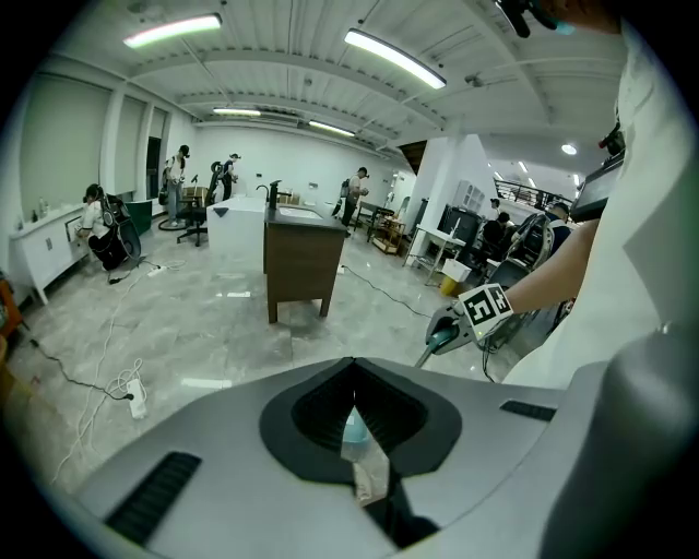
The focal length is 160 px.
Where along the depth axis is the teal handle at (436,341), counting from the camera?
34.0 cm

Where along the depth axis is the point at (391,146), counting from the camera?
373.6 cm

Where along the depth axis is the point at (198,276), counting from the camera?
128.0 cm

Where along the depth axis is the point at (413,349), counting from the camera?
120.1 cm

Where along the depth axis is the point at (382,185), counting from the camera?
508.3 cm

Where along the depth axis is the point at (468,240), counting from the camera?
245.3 cm

